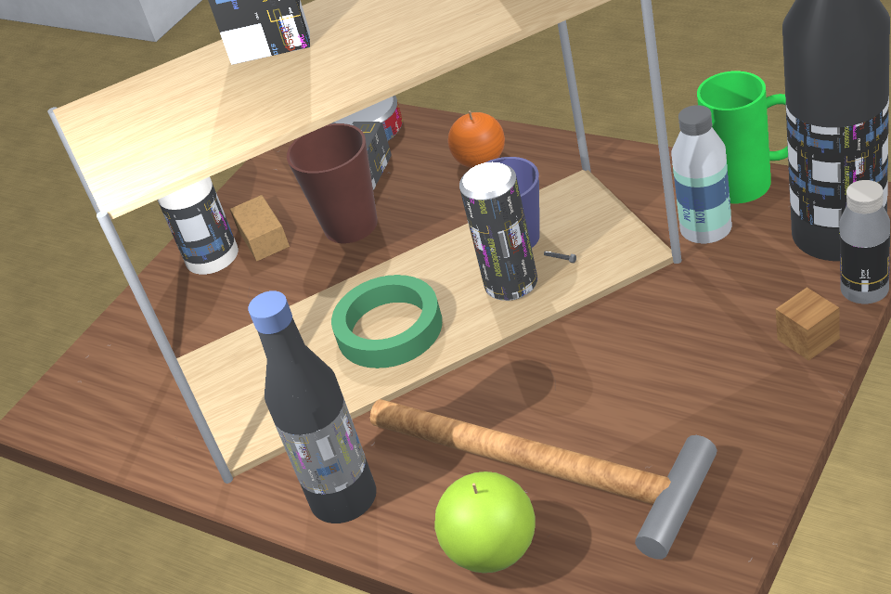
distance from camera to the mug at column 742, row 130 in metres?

Roughly 1.31 metres.

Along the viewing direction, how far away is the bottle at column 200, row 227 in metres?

Roughly 1.42 metres.

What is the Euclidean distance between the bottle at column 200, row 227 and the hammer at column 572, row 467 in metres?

Roughly 0.51 metres.

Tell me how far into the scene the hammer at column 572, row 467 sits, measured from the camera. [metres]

Roughly 1.14 metres.

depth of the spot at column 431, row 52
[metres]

Roughly 1.10 metres.

